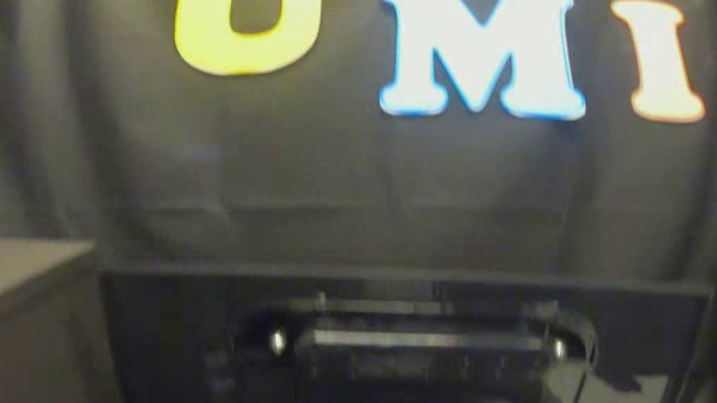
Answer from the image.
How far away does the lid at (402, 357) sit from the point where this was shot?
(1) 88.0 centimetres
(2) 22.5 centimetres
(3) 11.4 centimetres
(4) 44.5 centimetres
(2)
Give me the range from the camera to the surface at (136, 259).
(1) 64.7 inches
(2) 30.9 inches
(2)
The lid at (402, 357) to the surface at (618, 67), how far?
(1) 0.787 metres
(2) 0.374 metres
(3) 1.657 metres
(1)
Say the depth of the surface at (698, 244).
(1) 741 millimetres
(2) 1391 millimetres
(1)
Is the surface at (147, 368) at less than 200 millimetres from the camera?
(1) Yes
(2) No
(2)
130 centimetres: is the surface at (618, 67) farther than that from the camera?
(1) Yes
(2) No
(2)
